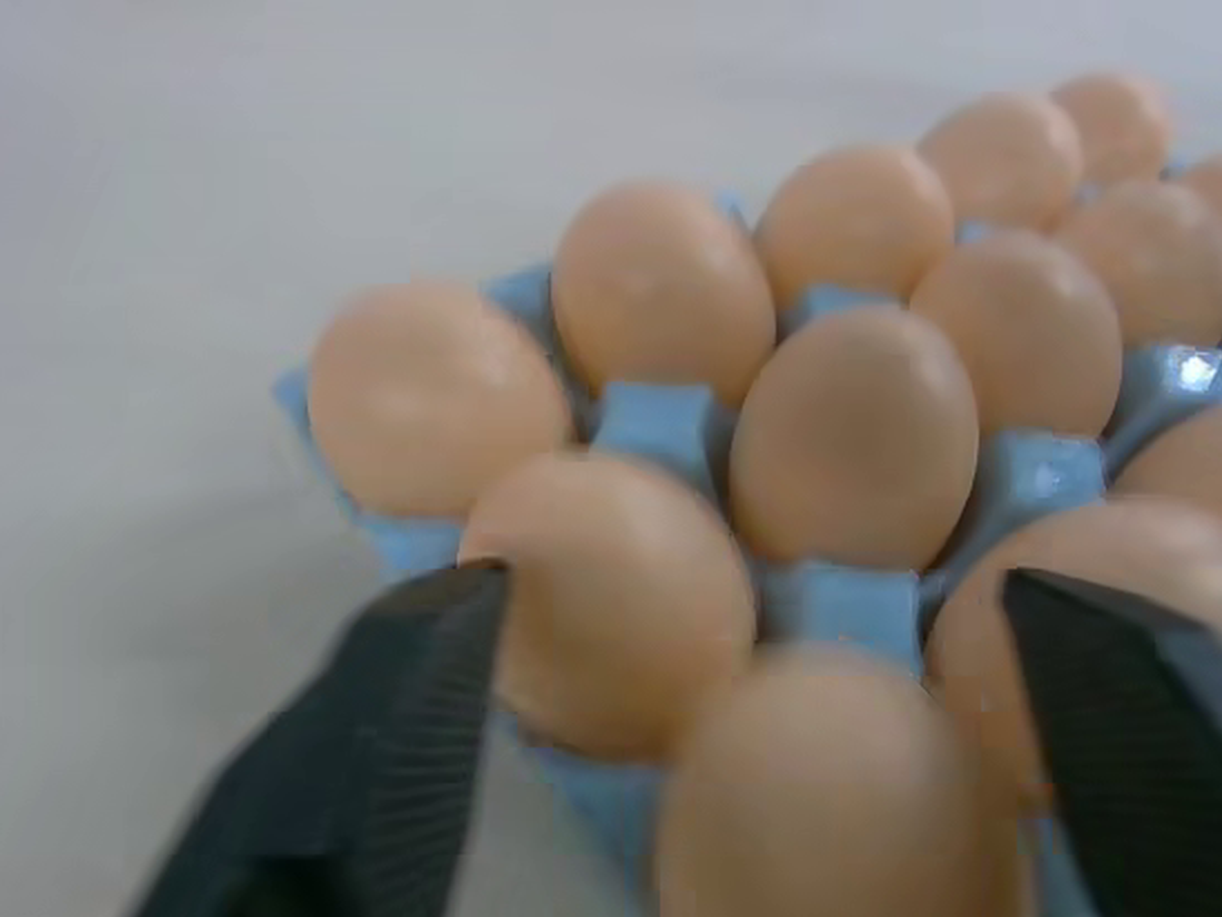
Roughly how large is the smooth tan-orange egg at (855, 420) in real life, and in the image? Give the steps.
Real span ≈ 3.7 cm
Opposite edges: (846, 563), (863, 307)
Apparent span = √((863 - 846)² + (563 - 307)²) = 257 px
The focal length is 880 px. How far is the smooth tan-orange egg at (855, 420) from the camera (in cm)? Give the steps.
Depth = focal length × real span / apparent span = 880 × 3.7 / 257 = 12.7 cm
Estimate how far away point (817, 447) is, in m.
0.12
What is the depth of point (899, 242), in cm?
15.7
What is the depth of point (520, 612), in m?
0.10
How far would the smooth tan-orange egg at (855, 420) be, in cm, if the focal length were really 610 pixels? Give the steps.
Depth = focal length × real span / apparent span = 610 × 3.7 / 257 = 8.8 cm
